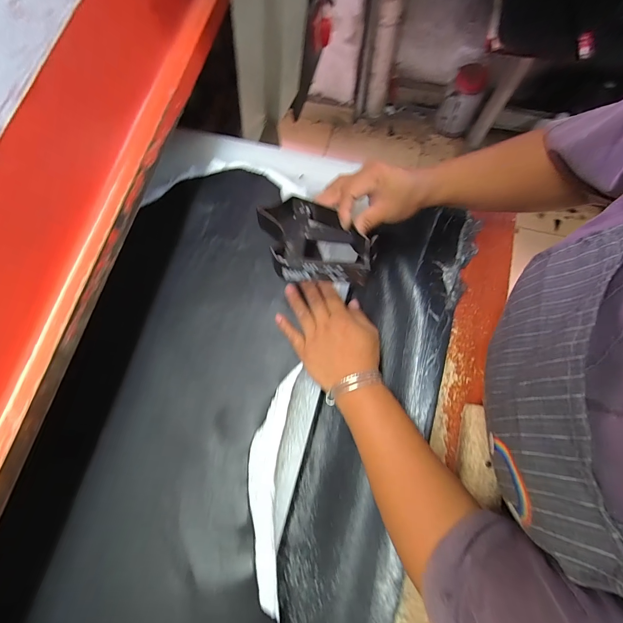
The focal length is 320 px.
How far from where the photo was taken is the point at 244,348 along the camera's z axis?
416mm

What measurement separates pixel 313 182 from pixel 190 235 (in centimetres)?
20.2

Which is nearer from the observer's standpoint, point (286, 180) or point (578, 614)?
point (578, 614)

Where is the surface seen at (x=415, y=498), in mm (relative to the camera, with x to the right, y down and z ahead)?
(92, 166, 284)

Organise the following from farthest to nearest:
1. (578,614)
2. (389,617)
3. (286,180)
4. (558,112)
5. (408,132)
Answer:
(408,132), (558,112), (286,180), (389,617), (578,614)

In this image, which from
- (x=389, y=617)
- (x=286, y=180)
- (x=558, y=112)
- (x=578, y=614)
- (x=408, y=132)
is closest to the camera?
(x=578, y=614)

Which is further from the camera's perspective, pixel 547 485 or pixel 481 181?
pixel 481 181

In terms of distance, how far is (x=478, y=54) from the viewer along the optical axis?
1.422 m

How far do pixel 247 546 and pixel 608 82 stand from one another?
182.0cm

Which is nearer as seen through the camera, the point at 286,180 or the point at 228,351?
the point at 228,351

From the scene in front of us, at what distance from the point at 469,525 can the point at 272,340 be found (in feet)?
0.902

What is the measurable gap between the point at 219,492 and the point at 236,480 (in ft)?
0.077

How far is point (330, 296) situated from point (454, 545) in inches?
10.82

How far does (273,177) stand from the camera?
18.95 inches

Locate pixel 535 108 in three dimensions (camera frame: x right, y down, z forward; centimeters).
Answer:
(93.9, -85.7, 136.4)

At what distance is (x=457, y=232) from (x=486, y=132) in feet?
4.496

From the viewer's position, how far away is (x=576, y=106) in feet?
4.313

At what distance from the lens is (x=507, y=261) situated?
0.459m

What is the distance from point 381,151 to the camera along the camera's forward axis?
1705mm

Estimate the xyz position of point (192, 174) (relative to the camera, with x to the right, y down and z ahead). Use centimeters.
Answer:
(-18.3, -20.9, 48.3)

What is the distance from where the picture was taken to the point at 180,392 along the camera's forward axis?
0.404 m

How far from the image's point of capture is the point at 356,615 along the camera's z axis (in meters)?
0.361

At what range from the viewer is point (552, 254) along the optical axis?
0.864 ft
